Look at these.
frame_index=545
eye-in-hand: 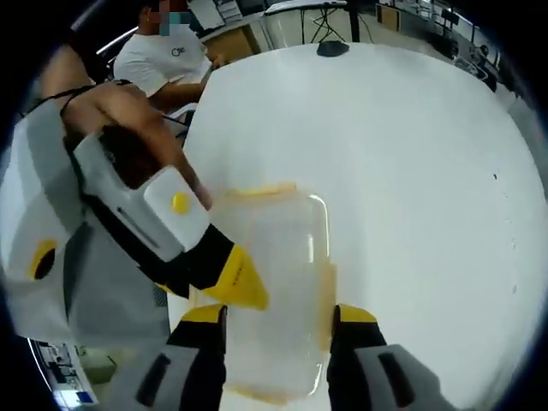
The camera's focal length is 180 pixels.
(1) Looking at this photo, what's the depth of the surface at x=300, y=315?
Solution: 17 cm
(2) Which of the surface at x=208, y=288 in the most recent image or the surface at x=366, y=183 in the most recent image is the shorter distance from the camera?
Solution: the surface at x=208, y=288 in the most recent image
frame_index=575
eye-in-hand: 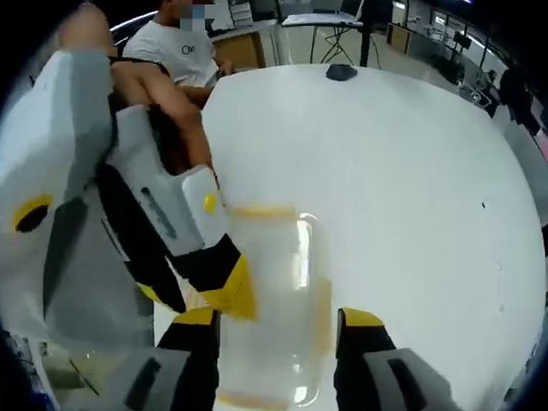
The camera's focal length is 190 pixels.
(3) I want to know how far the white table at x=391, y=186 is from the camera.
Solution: 24 cm
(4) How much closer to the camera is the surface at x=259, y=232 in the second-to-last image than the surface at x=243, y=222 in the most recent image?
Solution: 3 cm
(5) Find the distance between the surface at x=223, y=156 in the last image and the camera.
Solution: 30 cm
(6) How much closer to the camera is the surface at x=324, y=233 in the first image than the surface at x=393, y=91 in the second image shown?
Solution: 17 cm
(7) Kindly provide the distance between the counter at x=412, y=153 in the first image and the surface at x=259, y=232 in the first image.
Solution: 24 cm
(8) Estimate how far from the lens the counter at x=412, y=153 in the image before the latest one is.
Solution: 19 cm
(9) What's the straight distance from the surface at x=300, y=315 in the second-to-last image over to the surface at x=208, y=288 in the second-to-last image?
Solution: 14 cm
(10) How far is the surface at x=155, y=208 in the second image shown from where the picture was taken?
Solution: 6 cm
